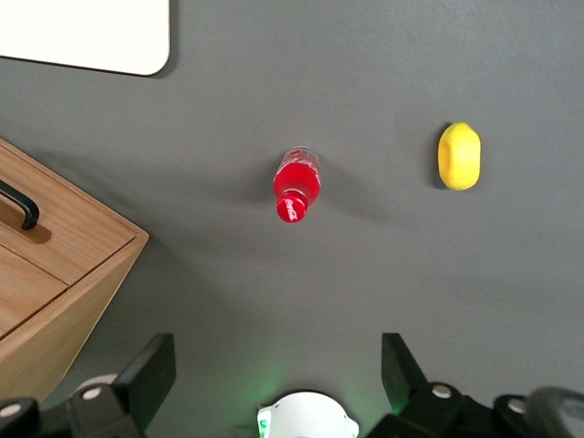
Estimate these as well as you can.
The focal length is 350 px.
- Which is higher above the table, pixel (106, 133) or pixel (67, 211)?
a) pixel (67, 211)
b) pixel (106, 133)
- a
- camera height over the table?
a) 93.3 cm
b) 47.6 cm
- b
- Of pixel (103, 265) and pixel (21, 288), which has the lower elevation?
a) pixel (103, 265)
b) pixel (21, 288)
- a
